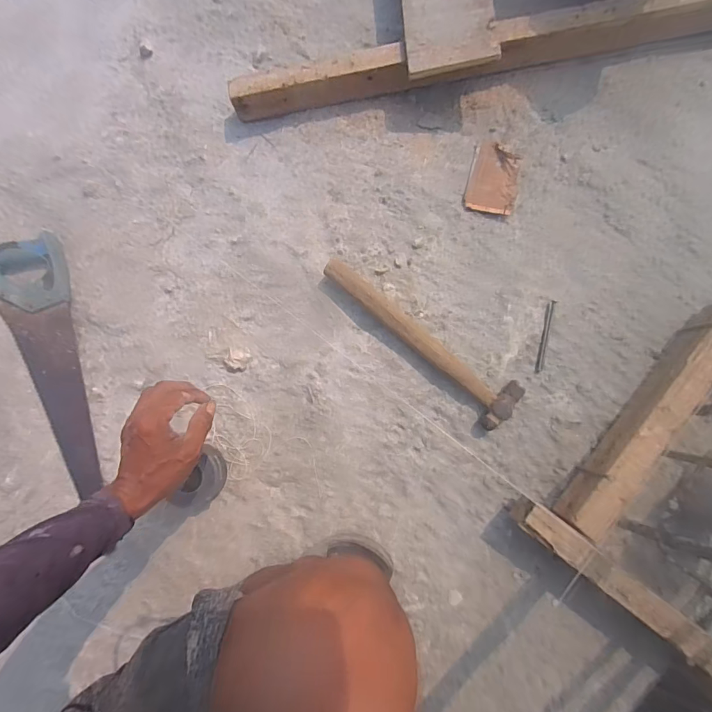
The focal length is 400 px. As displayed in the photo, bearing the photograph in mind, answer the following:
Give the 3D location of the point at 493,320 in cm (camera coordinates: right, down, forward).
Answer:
(20.8, -5.4, 61.2)

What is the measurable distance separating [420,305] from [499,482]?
0.936 ft

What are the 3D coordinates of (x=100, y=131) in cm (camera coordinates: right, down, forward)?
(-46.4, -40.7, 73.5)

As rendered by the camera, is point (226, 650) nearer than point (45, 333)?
Yes

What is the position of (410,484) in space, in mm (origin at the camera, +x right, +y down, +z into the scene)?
(81, 191, 602)

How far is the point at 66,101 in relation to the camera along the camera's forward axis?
753mm

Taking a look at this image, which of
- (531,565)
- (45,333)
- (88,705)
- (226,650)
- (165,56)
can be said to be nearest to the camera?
(226,650)

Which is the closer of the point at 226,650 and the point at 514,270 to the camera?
the point at 226,650

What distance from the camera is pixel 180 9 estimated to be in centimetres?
75.4

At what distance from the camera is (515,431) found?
0.591 meters

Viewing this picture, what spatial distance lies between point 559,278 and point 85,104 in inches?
35.08

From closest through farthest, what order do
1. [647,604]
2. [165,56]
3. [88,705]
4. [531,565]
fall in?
[88,705], [647,604], [531,565], [165,56]

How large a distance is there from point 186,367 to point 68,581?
1.094 ft

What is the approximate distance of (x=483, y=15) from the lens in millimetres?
691

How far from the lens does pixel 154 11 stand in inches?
29.94

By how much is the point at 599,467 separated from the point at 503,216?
391 mm

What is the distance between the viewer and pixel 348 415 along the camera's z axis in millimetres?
619

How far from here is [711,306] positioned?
578 mm

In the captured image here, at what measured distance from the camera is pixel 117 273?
0.680m

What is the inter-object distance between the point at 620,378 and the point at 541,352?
0.371ft

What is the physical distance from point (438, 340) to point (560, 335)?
179mm

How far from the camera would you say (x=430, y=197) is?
0.655 m
